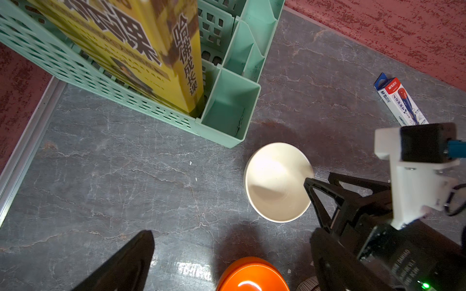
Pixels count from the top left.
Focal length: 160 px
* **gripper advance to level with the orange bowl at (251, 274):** 7.8 cm
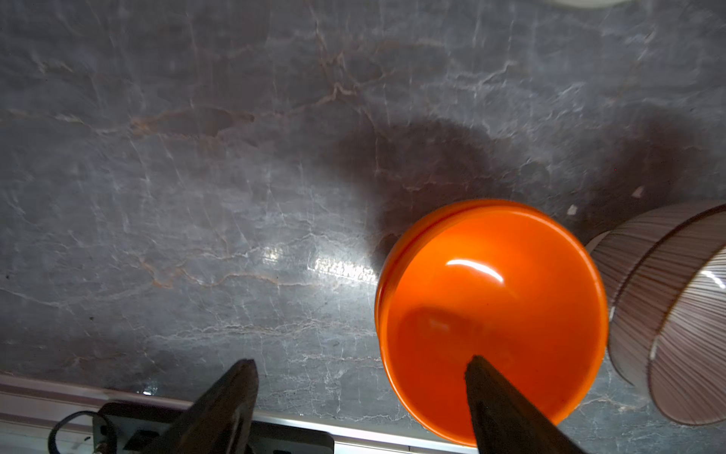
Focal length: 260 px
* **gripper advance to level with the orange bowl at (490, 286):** 6.6 cm
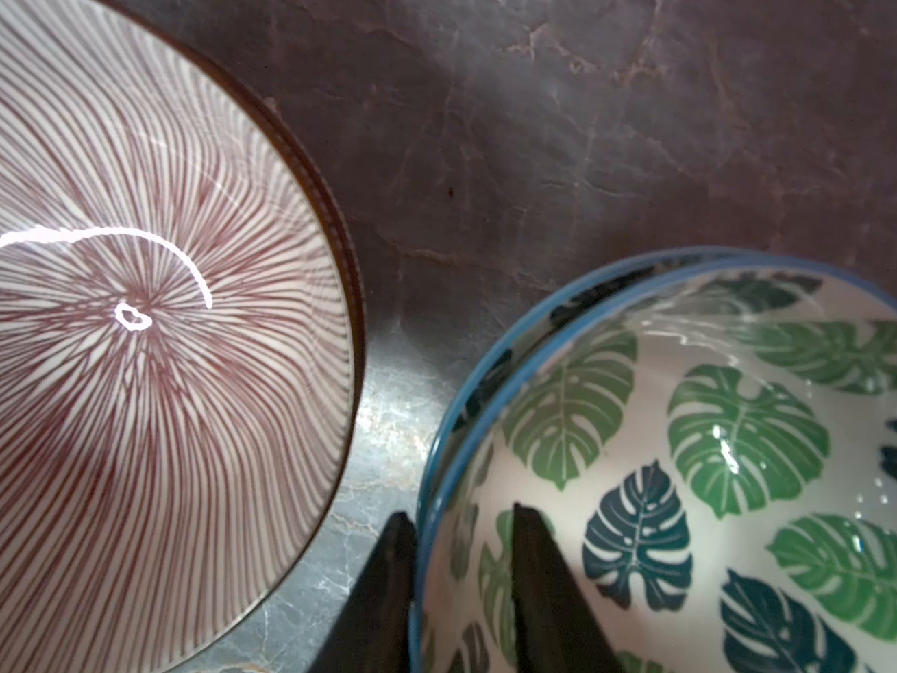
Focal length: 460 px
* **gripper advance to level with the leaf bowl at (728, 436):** 3.6 cm
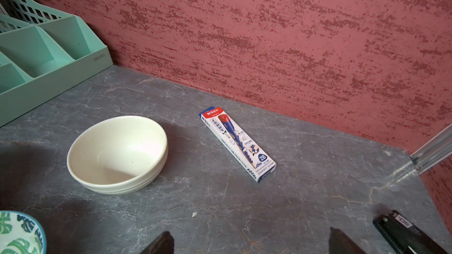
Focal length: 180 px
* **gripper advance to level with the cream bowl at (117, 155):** 17.6 cm
